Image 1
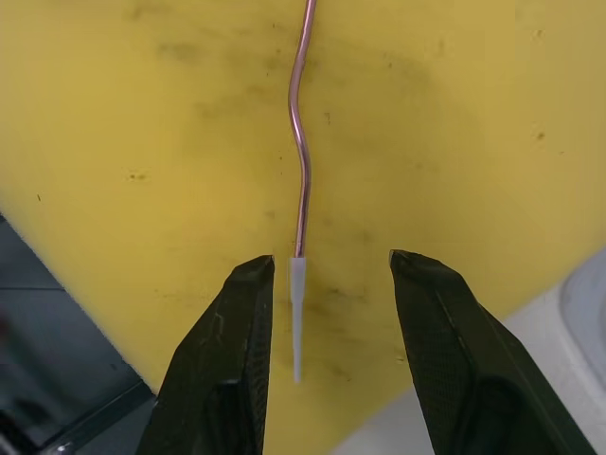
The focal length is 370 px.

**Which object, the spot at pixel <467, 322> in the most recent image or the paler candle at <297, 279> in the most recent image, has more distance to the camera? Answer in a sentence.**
Given the spot at pixel <467, 322> in the most recent image and the paler candle at <297, 279> in the most recent image, the farther one from the lens is the paler candle at <297, 279> in the most recent image.

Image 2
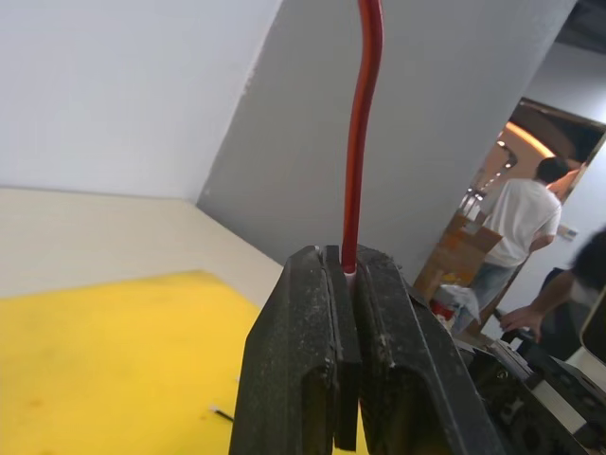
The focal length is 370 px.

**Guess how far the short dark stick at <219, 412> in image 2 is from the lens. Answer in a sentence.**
The distance from the camera to the short dark stick at <219, 412> in image 2 is 30.6 cm.

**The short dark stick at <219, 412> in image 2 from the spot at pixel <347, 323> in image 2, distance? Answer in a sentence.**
The real-world distance between the short dark stick at <219, 412> in image 2 and the spot at pixel <347, 323> in image 2 is approximately 28.5 cm.

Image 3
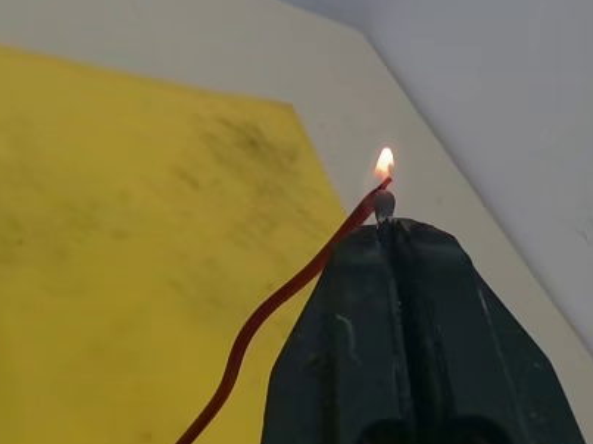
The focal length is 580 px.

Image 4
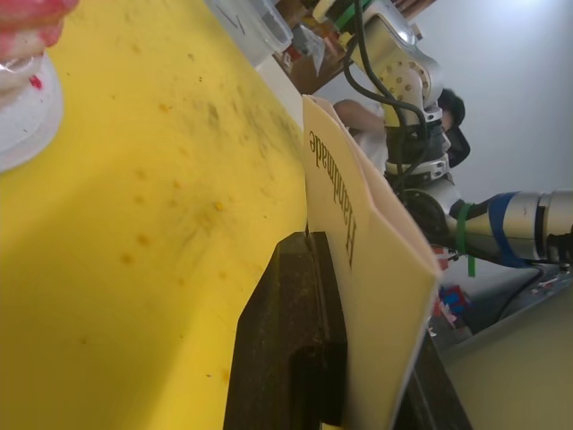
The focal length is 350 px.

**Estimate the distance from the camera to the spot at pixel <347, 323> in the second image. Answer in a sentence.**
The camera depth at the spot at pixel <347, 323> in the second image is 6.4 cm.

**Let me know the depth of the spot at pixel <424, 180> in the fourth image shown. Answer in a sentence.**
The camera is separated from the spot at pixel <424, 180> in the fourth image shown by 39.7 cm.

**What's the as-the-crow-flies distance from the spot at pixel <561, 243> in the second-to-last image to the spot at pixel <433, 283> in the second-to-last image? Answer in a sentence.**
The 3D distance between the spot at pixel <561, 243> in the second-to-last image and the spot at pixel <433, 283> in the second-to-last image comes to 59.3 cm.

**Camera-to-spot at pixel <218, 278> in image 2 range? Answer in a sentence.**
The spot at pixel <218, 278> in image 2 sits 53.7 cm from the camera.

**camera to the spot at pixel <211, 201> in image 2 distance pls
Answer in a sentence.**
The camera depth at the spot at pixel <211, 201> in image 2 is 87.9 cm.

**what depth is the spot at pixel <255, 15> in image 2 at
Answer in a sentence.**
The spot at pixel <255, 15> in image 2 is at a depth of 78.1 cm.

